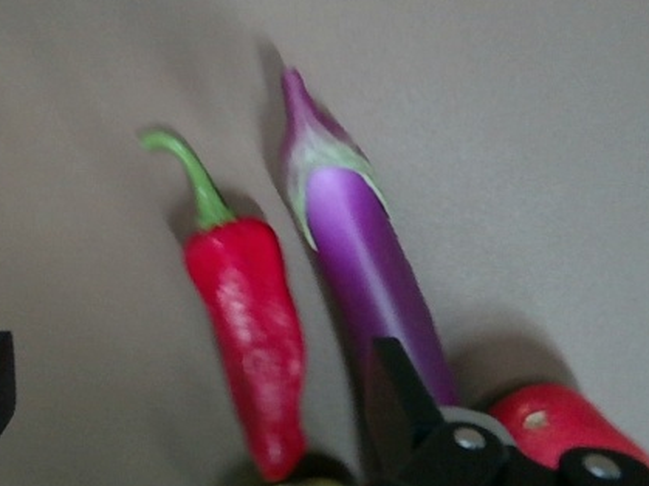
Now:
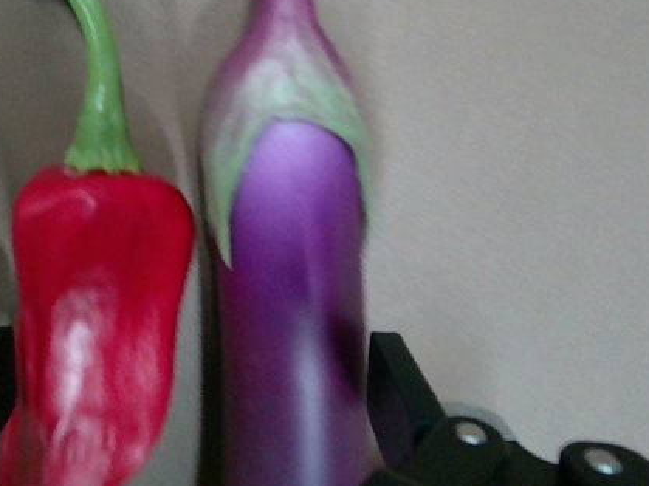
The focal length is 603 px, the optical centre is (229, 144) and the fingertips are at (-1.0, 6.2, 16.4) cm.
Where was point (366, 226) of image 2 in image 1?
[385, 209]
